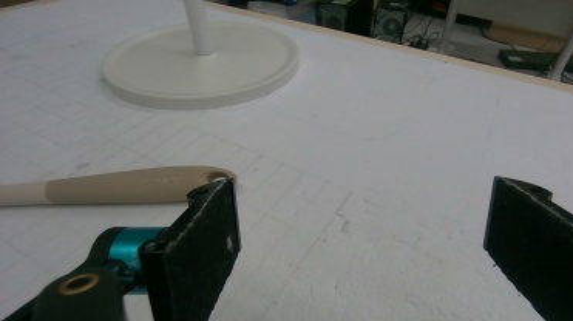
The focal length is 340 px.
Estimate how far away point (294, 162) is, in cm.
25.6
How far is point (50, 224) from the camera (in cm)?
20.5
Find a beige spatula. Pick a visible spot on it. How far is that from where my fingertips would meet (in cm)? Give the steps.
Where the fingertips would meet: pixel (353, 204), depth ~ 11.2 cm
Beige spatula: pixel (149, 185), depth ~ 21.4 cm
Ahead = object depth - fingertip depth = 21.4 - 11.2 = 10.2 cm
Right of the fingertips ~ -12.3 cm
Down from the fingertips ~ -0.6 cm
Total distance = sqrt(ahead**2 + right**2 + down**2) = sqrt(10.2**2 + (-12.3)**2 + (-0.6)**2) = 16.0 cm
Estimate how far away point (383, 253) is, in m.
0.198
